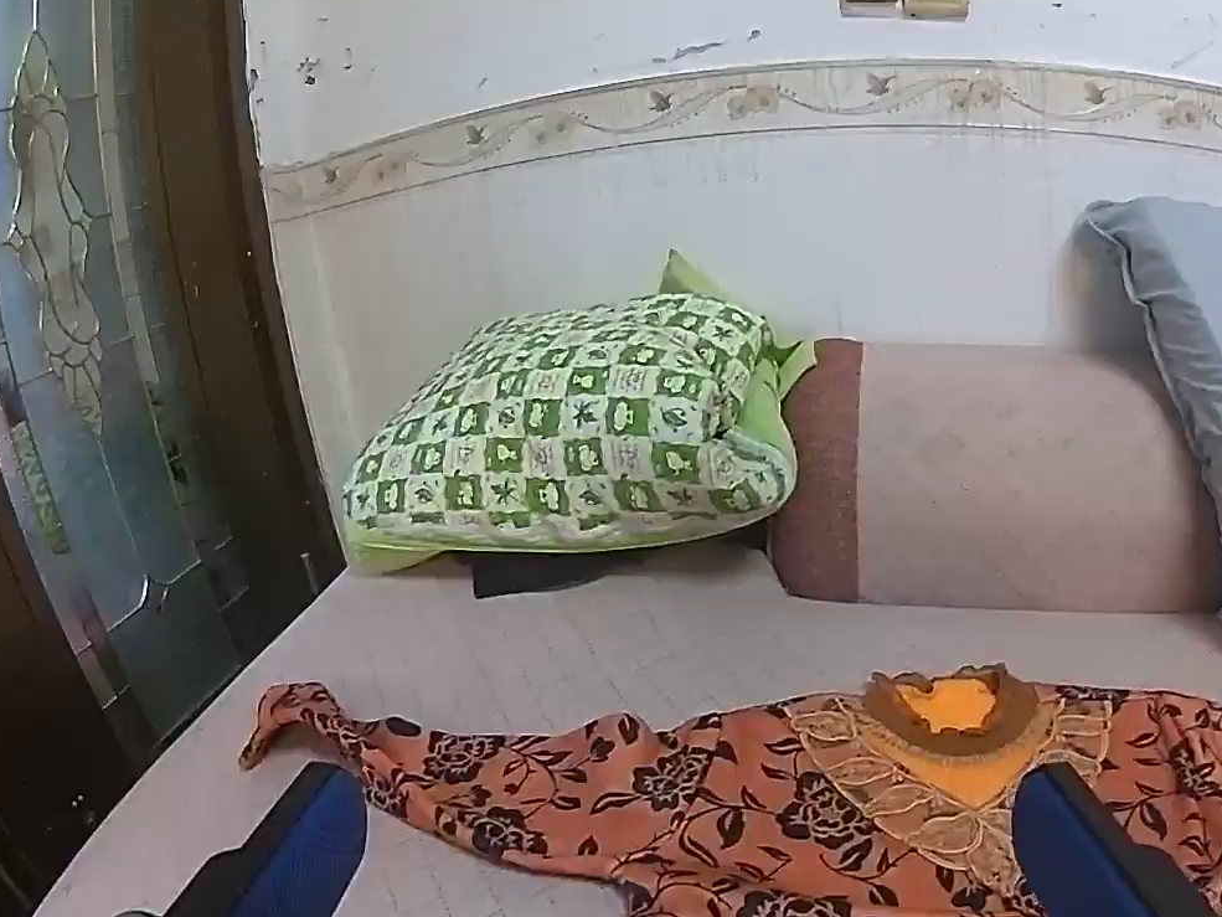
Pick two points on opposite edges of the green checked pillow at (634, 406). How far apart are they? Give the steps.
True size ~ 49.8 cm
Edges: (363, 445), (792, 384)
Apparent size = sqrt((792 - 363)**2 + (445 - 384)**2) = 433 px
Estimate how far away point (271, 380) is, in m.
1.106
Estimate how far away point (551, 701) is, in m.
0.648
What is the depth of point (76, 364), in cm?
75.6
